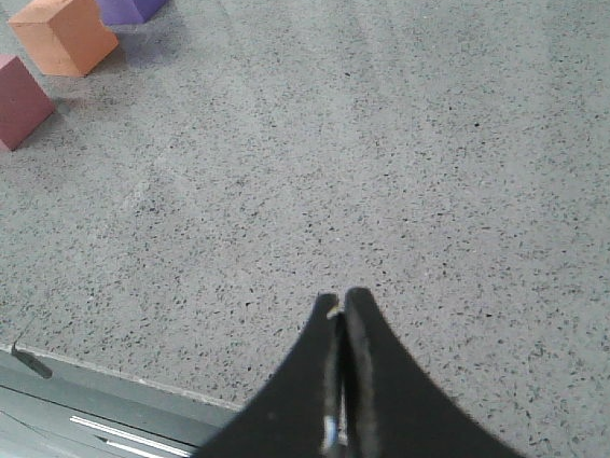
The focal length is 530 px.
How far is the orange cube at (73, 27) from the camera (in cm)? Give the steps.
Real span ≈ 8.3 cm
Edge pixels: (30, 56), (98, 11)
Apparent span = √((98 - 30)² + (56 - 11)²) = 82 px
Depth = focal length × real span / apparent span = 530 × 8.3 / 82 = 53.6 cm
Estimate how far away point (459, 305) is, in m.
0.272
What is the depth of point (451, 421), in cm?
6.7
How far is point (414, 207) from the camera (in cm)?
32.4
